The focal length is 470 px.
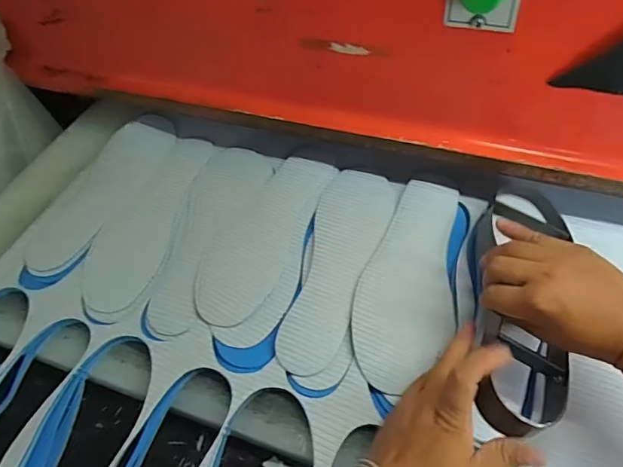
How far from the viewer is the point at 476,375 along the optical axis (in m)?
0.33

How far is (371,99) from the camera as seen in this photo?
504mm

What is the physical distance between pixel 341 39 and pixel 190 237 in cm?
27.7

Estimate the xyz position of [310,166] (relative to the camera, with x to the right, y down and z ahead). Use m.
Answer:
(0.000, -0.085, 0.598)

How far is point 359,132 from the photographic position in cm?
54.0

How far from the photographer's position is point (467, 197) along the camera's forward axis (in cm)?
54.0

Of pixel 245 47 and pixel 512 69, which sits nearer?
pixel 512 69

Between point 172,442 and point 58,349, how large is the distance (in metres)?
0.17

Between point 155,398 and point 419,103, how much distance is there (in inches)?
15.23

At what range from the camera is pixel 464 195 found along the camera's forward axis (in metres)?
0.54

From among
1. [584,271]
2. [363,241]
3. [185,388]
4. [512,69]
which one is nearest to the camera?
[584,271]

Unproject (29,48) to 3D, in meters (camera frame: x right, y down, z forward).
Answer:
(-0.385, -0.253, 0.659)

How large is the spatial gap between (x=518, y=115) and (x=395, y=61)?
133 mm

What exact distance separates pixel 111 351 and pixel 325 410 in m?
0.23

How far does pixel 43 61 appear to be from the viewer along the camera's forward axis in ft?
2.22

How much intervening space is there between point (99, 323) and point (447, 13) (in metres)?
0.46

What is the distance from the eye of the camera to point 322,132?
57.2cm

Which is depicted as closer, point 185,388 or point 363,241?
point 185,388

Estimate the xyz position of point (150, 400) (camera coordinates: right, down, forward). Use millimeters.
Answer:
(-147, 153, 437)

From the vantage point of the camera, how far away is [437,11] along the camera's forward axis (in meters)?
0.41

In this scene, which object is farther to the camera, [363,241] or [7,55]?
[7,55]

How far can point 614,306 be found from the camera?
0.32 m

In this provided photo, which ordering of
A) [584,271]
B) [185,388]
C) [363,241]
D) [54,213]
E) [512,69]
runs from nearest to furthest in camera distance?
[584,271]
[512,69]
[185,388]
[363,241]
[54,213]
